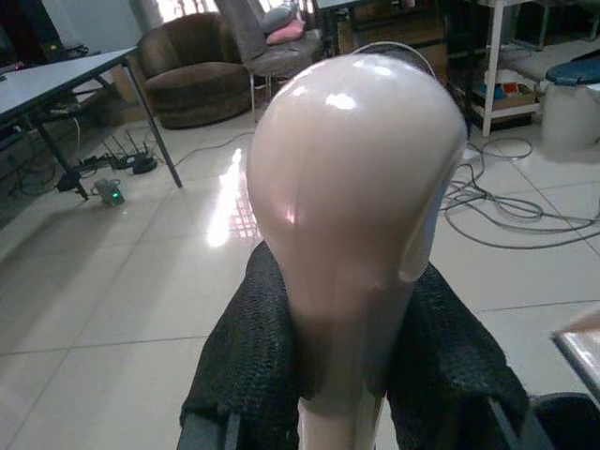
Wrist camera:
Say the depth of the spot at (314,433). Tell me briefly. The camera is separated from the spot at (314,433) by 8.8 centimeters.
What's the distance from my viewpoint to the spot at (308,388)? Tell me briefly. The camera sees the spot at (308,388) at a depth of 7.6 centimeters.
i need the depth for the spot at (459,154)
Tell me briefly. The spot at (459,154) is at a depth of 6.5 centimeters.
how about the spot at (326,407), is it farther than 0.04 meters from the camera yes
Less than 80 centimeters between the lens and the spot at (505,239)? no
